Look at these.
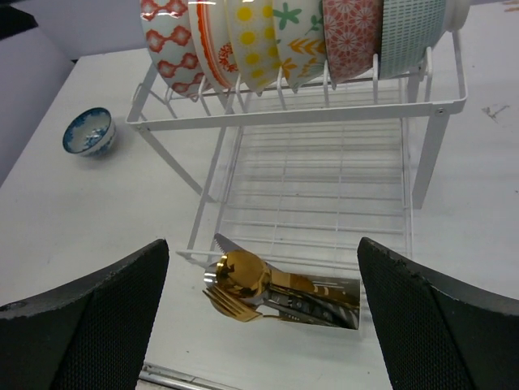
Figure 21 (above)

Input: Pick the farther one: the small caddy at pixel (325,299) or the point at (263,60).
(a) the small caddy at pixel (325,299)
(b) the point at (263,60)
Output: a
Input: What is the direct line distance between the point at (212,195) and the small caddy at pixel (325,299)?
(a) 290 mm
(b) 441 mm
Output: a
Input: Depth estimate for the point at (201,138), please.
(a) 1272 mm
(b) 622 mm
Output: b
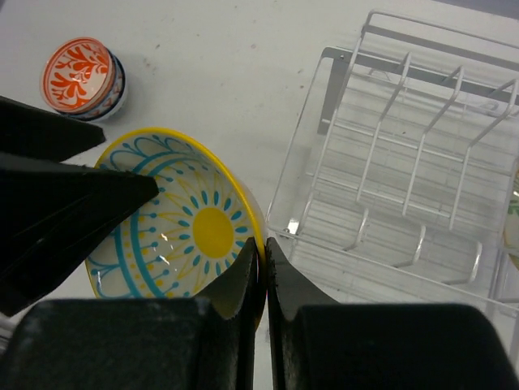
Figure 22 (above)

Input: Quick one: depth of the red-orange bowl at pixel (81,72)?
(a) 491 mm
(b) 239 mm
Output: a
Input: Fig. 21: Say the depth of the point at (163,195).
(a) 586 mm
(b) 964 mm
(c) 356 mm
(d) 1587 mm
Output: a
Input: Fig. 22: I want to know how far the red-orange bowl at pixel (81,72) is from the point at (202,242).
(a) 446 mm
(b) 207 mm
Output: a
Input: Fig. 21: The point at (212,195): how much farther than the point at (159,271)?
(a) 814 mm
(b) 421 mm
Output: b
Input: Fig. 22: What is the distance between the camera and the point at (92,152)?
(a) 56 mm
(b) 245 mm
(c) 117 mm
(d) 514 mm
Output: d
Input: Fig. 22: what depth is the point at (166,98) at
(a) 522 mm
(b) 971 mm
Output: a
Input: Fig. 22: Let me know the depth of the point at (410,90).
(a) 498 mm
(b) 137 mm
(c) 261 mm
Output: a
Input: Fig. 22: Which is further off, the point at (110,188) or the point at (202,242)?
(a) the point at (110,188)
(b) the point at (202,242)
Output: b
